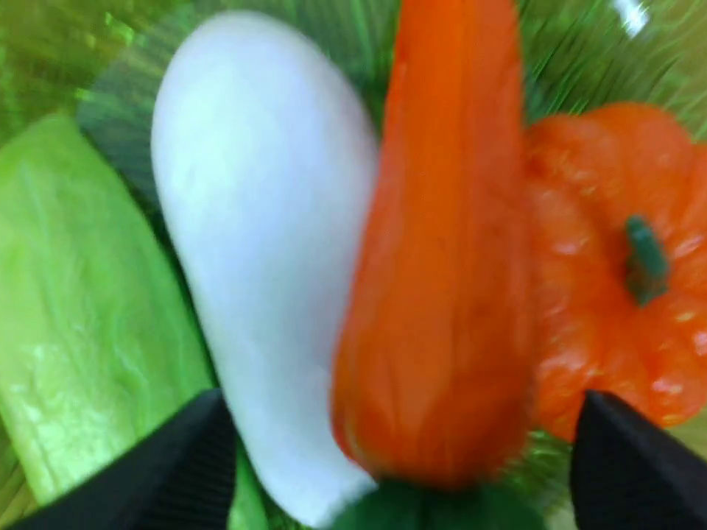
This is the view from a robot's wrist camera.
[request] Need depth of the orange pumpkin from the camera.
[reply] About 5.6 in
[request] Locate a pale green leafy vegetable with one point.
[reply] (x=67, y=294)
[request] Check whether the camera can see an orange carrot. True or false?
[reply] True
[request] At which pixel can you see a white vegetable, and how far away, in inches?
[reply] (x=265, y=221), 5.5 in
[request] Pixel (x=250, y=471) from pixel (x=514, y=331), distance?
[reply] About 2.9 in
